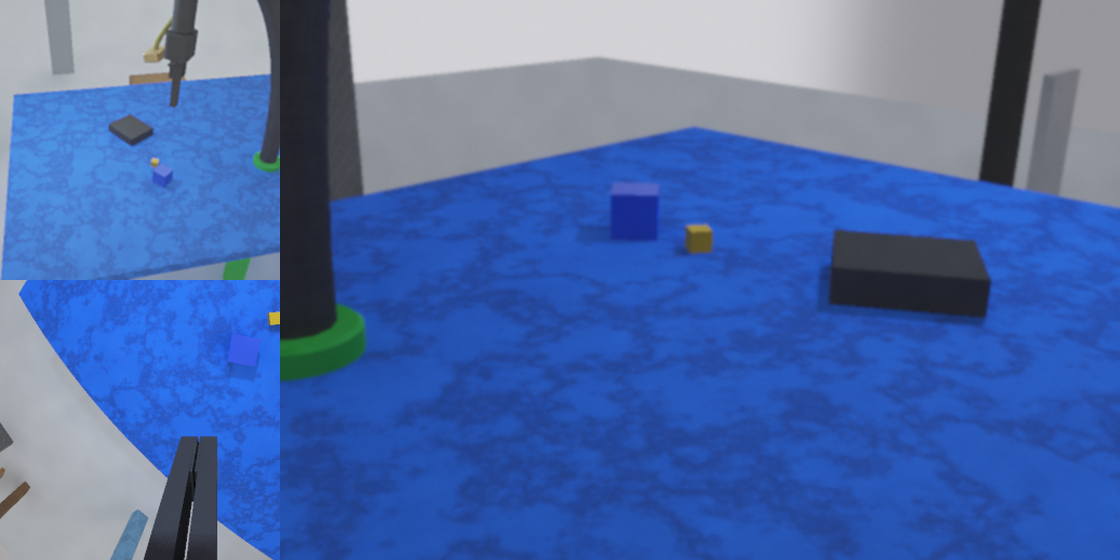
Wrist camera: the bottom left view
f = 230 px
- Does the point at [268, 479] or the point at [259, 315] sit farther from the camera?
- the point at [268, 479]
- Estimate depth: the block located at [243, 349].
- 308 mm
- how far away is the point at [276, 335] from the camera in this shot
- 316 mm
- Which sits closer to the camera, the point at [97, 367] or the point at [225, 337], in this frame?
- the point at [225, 337]
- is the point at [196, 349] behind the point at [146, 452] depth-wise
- no
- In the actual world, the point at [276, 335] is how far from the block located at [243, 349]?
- 77 mm
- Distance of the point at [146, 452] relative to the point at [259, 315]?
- 348 mm
